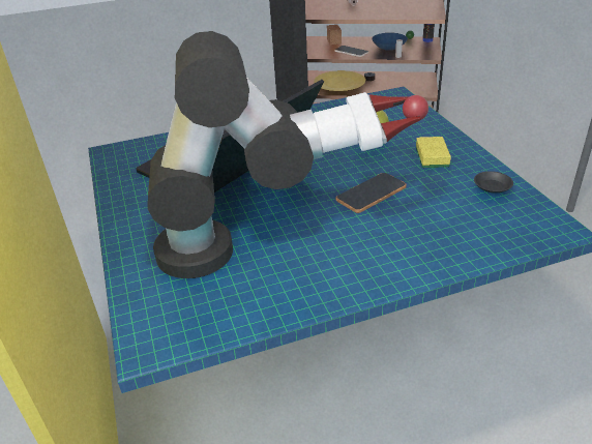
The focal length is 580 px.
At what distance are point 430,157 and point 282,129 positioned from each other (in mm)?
480

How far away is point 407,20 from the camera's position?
8.005 ft

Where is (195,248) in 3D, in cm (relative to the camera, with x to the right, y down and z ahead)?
(-17.6, 4.7, 100.9)

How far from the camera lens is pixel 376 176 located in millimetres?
1238

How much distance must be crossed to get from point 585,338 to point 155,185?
4.530 feet

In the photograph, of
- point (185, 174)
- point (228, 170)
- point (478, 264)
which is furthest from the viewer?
point (228, 170)

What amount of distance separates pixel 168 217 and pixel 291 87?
1567 millimetres

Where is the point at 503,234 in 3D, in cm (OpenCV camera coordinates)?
(38.4, 2.3, 106.9)

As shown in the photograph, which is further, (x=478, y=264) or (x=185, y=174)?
(x=478, y=264)

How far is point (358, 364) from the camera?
5.417ft

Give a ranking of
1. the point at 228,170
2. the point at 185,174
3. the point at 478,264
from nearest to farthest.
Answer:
the point at 185,174, the point at 478,264, the point at 228,170

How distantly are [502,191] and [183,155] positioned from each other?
64.5 cm

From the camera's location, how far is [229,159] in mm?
1158

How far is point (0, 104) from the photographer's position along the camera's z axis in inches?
42.61

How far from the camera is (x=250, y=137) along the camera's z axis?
906 millimetres

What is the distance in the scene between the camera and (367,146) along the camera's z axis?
0.934 m

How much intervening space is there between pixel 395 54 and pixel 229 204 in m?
1.644

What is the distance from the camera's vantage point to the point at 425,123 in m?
1.441

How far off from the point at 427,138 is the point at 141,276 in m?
0.710

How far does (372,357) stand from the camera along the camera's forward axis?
167.0 cm

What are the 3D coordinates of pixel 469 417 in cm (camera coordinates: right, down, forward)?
(45.0, 50.8, 149.3)
